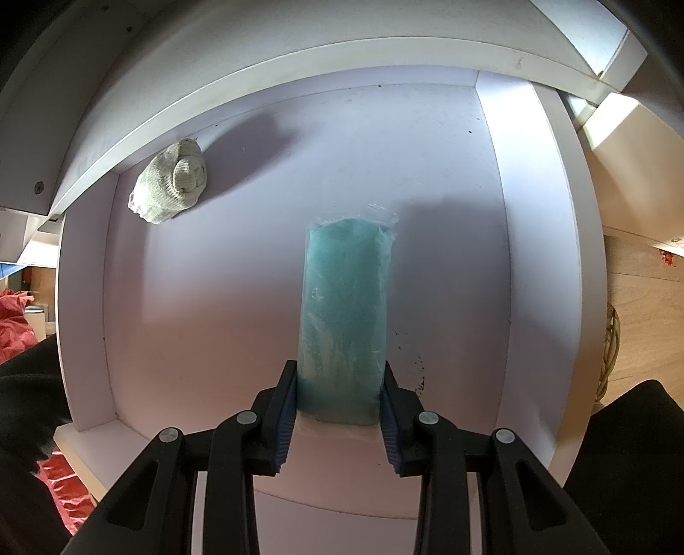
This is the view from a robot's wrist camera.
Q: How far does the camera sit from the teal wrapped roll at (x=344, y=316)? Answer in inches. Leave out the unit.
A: 3.9
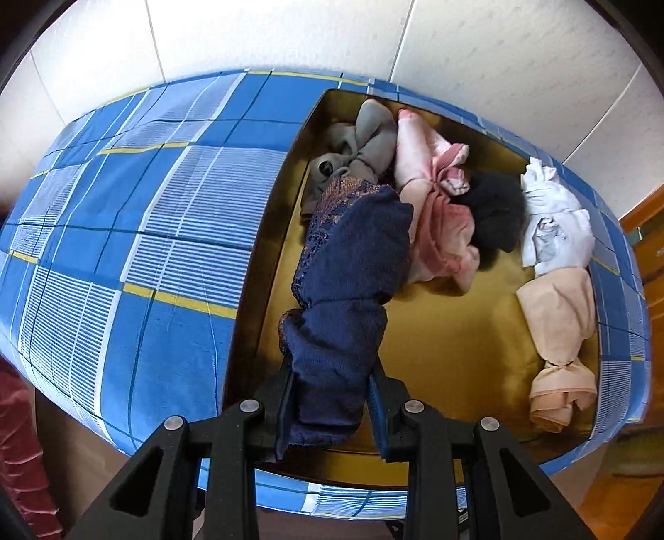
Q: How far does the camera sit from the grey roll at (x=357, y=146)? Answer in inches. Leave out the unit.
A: 7.1
